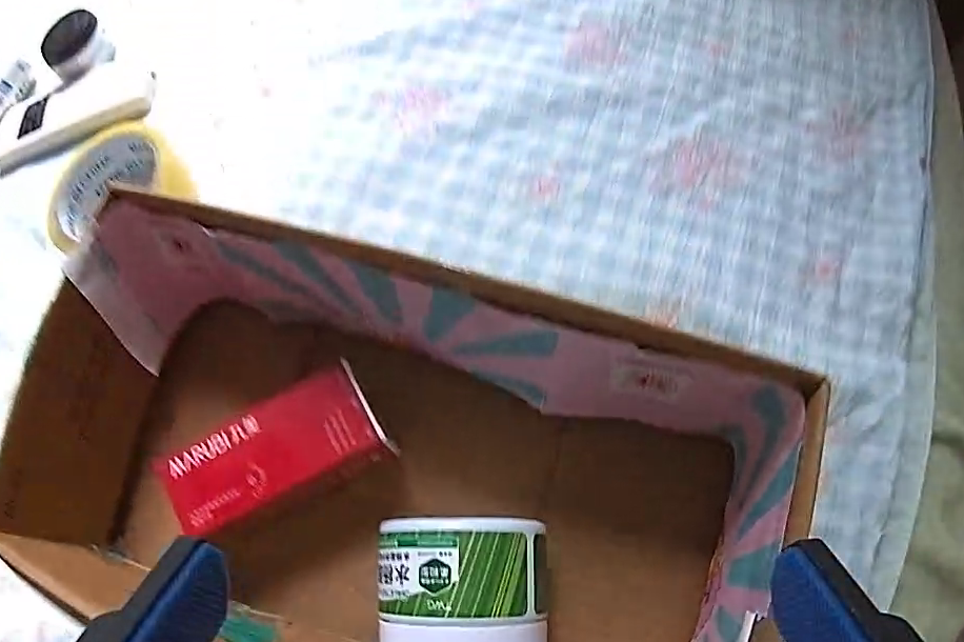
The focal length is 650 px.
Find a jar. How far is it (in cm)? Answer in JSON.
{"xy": [463, 590], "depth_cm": 22.5}
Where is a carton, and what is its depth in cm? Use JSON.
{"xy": [274, 464], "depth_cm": 26.8}
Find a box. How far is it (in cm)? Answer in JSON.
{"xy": [800, 485], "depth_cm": 19.8}
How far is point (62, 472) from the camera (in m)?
0.256
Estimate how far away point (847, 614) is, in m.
0.084
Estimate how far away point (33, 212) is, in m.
0.375
